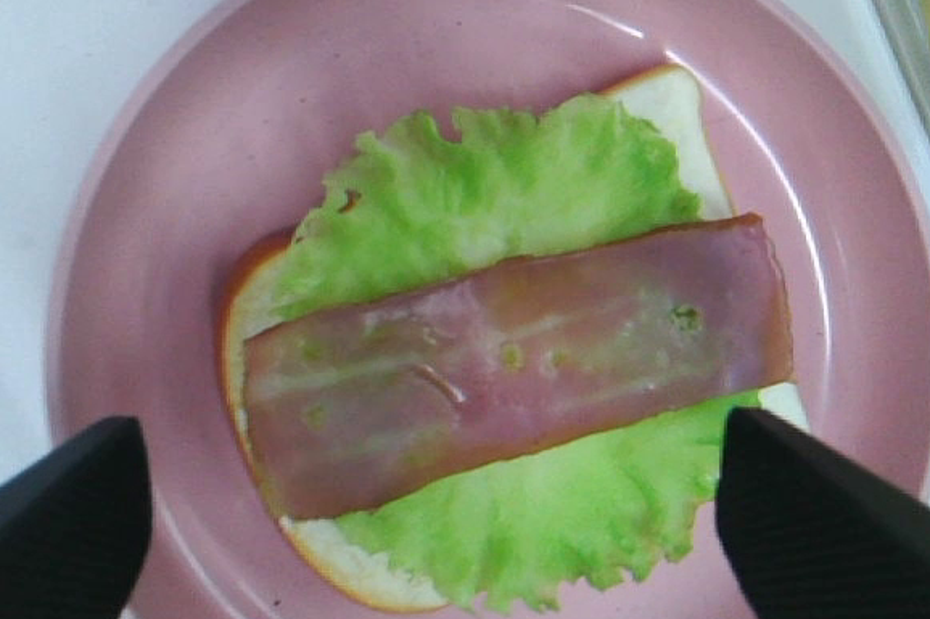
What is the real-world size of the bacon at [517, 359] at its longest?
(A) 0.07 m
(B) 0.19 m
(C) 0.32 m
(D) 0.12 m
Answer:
D
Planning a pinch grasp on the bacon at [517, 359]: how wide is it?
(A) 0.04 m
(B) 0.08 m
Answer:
A
